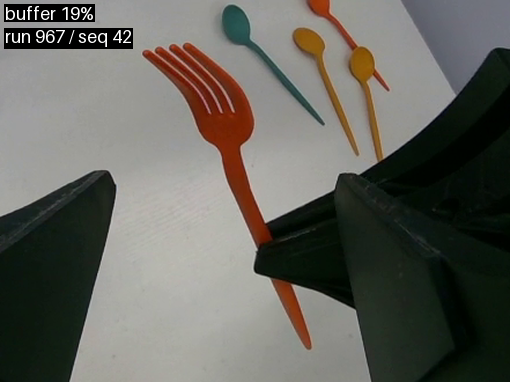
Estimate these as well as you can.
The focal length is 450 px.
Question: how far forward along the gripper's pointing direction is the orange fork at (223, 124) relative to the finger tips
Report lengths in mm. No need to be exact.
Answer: Looks like 17 mm.

